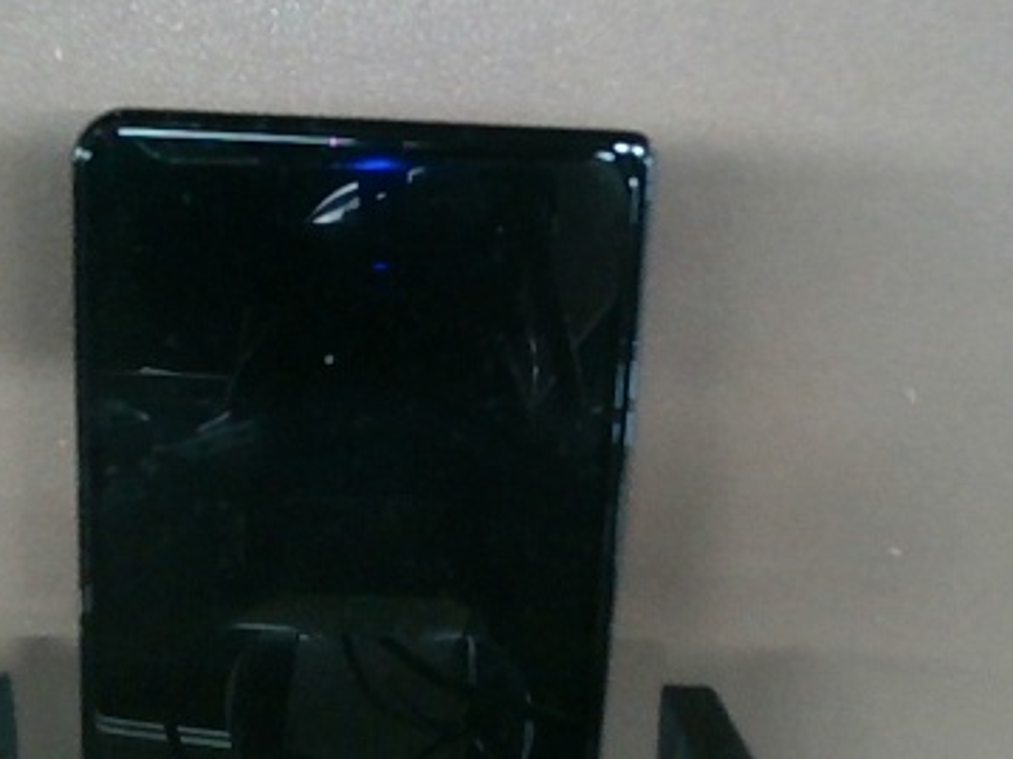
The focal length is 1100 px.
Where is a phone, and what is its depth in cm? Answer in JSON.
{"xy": [359, 328], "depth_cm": 13.5}
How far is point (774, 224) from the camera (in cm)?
14.2
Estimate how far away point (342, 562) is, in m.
0.142
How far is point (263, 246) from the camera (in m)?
0.132
